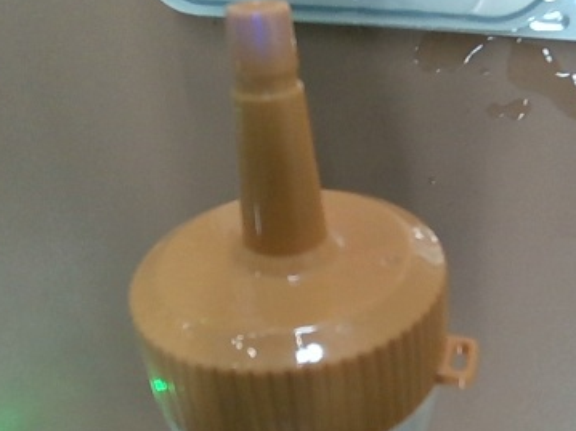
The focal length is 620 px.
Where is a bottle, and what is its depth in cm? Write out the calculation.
Location: (288, 308)
Endpoints: (149, 375), (444, 275)
Apparent size = sqrt((444 - 149)^2 + (375 - 275)^2) = 311 px
Physical size ≈ 4.8 cm
Distance from the camera = focal length * physical size / apparent size = 620 * 4.8 / 311 = 9.6 cm
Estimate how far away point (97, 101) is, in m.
0.29
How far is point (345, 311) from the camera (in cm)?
9.2
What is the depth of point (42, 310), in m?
0.36
